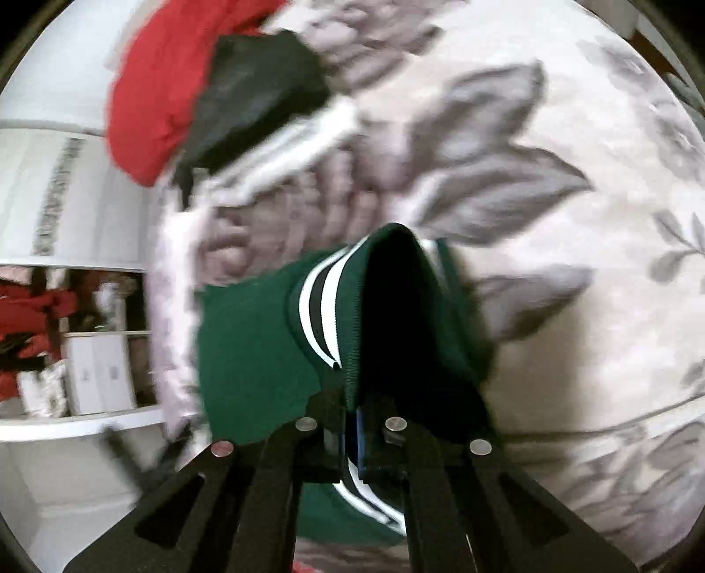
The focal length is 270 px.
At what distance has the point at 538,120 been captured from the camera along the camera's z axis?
156mm

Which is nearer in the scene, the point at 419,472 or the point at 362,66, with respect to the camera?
the point at 419,472

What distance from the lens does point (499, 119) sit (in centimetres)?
17.6

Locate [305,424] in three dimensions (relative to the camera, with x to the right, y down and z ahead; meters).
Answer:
(-0.014, 0.040, 0.079)

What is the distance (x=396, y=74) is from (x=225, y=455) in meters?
0.36

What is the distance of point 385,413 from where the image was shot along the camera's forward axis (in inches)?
3.32

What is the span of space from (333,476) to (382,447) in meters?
0.02

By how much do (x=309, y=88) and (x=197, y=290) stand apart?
37.2 centimetres

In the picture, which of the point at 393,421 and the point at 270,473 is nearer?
the point at 270,473

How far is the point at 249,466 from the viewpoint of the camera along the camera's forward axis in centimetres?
6.2

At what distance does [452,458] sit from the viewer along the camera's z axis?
0.205 ft

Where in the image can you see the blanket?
(573,308)

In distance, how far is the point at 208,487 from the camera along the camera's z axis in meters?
0.05

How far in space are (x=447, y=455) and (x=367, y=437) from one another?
0.03m

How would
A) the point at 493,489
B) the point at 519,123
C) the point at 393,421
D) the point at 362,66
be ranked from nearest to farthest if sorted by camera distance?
the point at 493,489 < the point at 393,421 < the point at 519,123 < the point at 362,66

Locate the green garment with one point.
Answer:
(250, 334)

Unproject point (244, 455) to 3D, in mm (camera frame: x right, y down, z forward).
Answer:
(-31, 47, 66)

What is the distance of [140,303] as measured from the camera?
4.175 ft

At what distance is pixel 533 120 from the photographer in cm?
15.8
